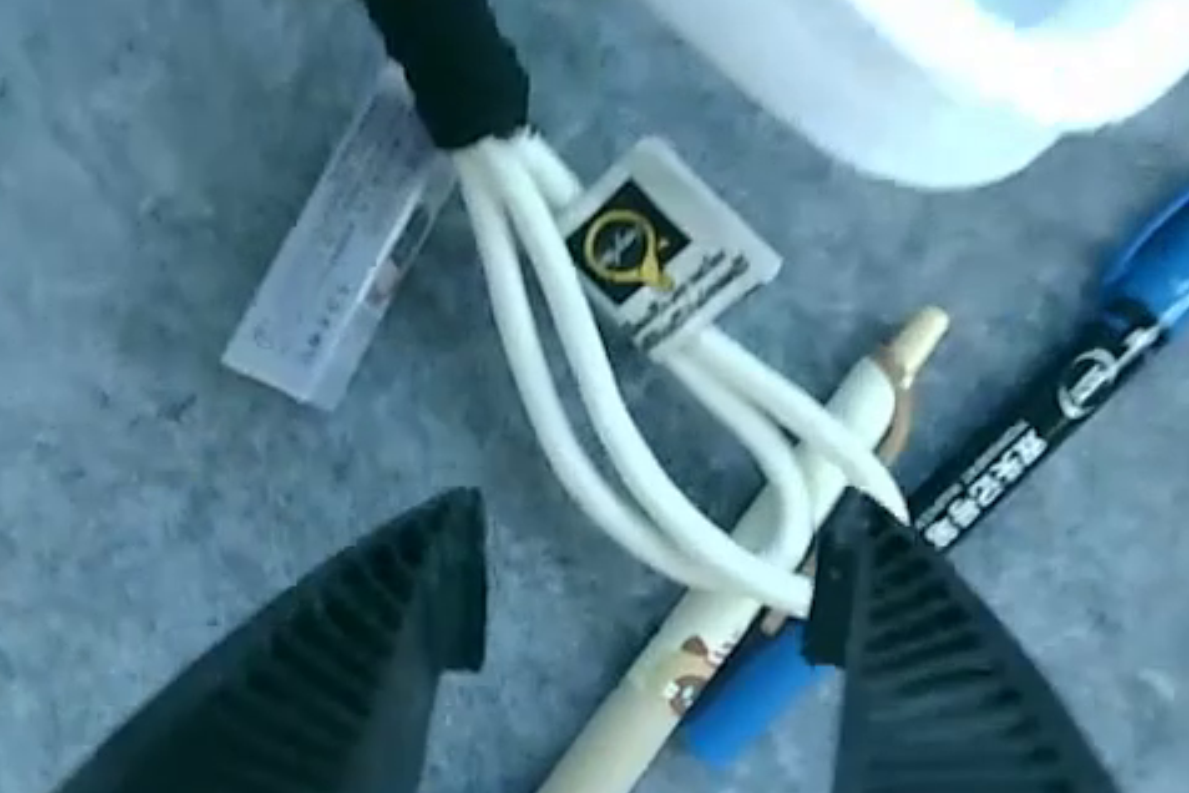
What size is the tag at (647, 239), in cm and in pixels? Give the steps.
Physical size ≈ 2.8 cm
Edges: (594, 186), (721, 313)
Apparent size = sqrt((721 - 594)^2 + (313 - 186)^2) = 180 px
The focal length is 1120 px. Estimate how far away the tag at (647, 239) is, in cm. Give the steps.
Depth = focal length * physical size / apparent size = 1120 * 2.8 / 180 = 17.4 cm
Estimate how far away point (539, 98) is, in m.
0.195
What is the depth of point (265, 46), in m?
0.197
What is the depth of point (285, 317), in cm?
17.4
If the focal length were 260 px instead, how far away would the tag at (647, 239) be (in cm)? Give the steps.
Depth = focal length * physical size / apparent size = 260 * 2.8 / 180 = 4.0 cm
